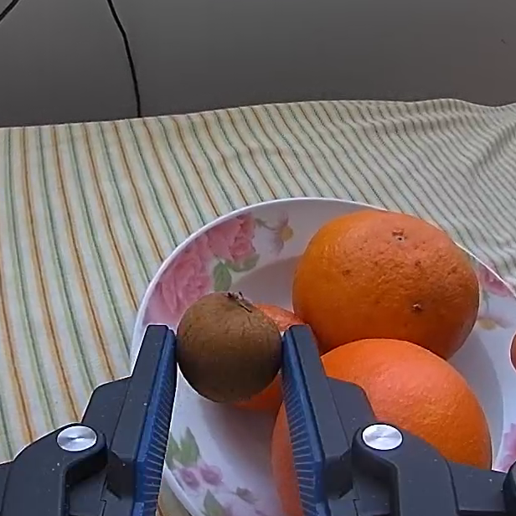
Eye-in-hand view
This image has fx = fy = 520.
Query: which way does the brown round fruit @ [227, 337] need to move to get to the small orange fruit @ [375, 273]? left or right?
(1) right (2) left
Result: 1
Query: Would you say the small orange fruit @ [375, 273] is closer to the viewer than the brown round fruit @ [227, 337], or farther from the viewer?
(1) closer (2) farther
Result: 2
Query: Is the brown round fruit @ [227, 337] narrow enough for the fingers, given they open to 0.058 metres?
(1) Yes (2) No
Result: 1
